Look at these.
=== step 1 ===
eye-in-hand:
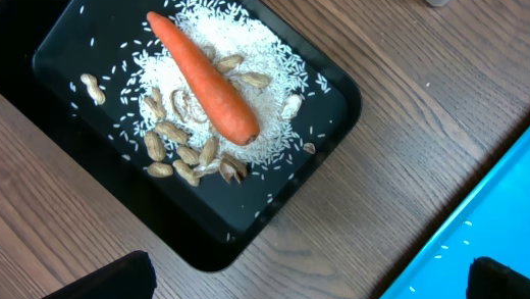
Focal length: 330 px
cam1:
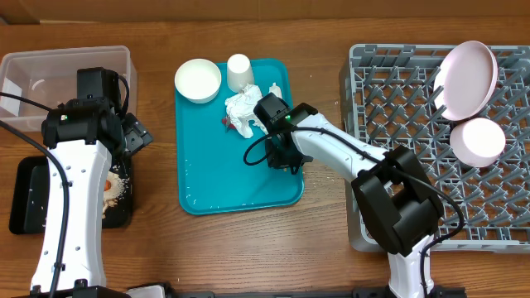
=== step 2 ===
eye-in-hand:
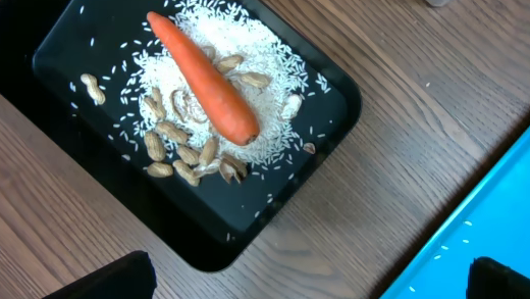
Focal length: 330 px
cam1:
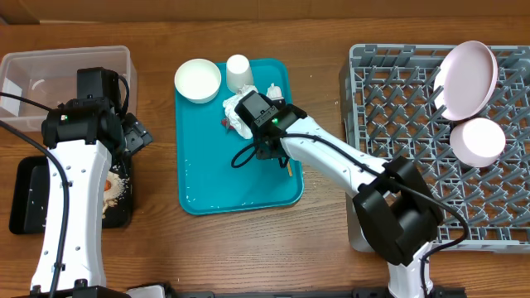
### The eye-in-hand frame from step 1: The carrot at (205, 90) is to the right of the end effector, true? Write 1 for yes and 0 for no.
0

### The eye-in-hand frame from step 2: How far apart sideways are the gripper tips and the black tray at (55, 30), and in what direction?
Probably 22.3 cm to the left.

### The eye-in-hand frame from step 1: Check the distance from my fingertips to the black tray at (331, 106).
Distance is 18.7 cm.

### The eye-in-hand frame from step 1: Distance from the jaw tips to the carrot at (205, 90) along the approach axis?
I'd say 16.5 cm.

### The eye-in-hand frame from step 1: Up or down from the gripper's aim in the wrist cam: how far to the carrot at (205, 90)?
Approximately 0.7 cm up.

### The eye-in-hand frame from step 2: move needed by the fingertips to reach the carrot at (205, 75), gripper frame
7.8 cm to the left, 1.6 cm up and 17.3 cm forward, relative to the hand.

